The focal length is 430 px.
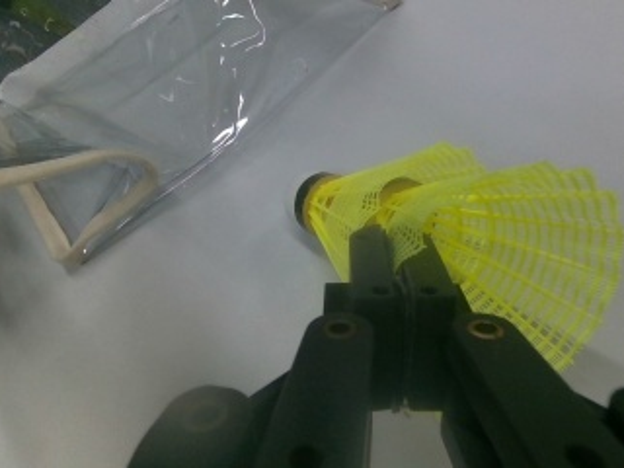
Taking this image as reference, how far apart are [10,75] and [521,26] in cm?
42.6

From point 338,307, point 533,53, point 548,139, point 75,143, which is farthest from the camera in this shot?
point 75,143

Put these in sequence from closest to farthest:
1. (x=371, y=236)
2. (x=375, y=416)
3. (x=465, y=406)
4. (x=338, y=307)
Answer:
(x=465, y=406) < (x=338, y=307) < (x=371, y=236) < (x=375, y=416)

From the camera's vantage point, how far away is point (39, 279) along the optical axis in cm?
24.1

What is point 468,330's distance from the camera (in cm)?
7.1

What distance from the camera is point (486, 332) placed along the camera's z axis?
0.070 metres

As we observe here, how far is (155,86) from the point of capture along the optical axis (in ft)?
0.998

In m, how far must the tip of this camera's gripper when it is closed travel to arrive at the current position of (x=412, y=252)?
0.010

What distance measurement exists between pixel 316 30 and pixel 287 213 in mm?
138

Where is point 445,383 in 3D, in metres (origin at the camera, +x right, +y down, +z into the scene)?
(0.025, 0.028, 0.078)

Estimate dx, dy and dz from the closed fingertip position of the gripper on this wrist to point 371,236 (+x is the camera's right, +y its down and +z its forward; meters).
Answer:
(-0.002, -0.006, 0.003)

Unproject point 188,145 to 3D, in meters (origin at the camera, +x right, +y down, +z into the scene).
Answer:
(-0.072, -0.052, 0.255)

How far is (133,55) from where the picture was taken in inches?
13.32

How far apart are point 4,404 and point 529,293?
23.1 centimetres

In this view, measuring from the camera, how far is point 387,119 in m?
0.211

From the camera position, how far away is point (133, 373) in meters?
0.188

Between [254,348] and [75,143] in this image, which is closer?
[254,348]

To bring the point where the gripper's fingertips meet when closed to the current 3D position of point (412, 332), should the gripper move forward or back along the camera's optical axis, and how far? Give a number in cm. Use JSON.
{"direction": "back", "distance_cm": 3.3}

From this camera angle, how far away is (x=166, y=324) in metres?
0.195

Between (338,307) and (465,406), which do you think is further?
(338,307)

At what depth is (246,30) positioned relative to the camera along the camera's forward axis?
299 millimetres

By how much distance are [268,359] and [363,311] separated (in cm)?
9.9

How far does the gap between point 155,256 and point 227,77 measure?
12.9cm

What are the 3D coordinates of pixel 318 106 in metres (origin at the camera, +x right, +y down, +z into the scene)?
(0.004, -0.070, 0.234)

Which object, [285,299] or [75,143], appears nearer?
[285,299]

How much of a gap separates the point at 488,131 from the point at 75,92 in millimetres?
311

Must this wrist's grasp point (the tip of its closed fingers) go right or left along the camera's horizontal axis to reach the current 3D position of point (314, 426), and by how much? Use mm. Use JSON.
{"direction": "left", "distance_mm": 18}
